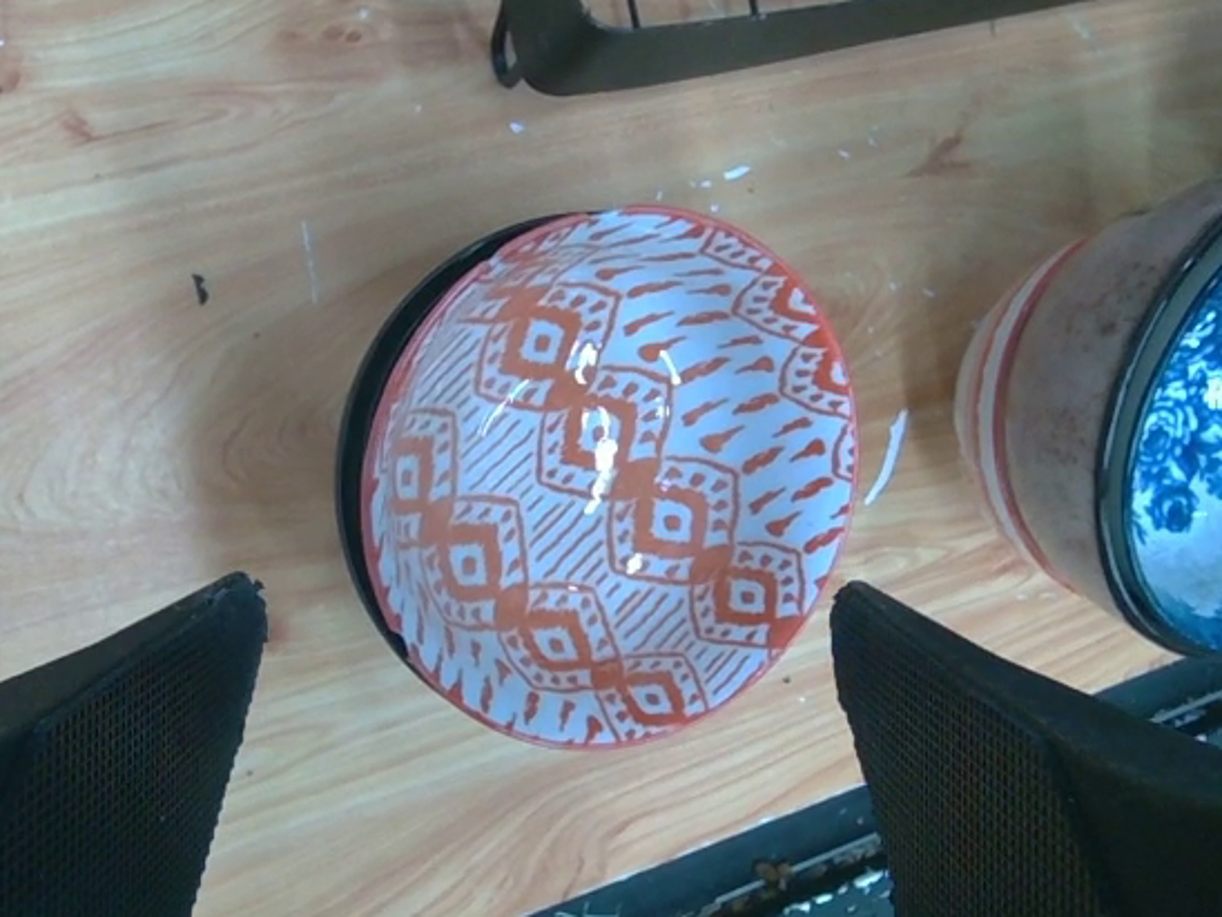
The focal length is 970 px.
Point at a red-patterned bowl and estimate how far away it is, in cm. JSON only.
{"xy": [598, 445], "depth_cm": 25.1}
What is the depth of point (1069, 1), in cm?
29.7
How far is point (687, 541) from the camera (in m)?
0.253
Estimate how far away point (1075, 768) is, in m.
0.080
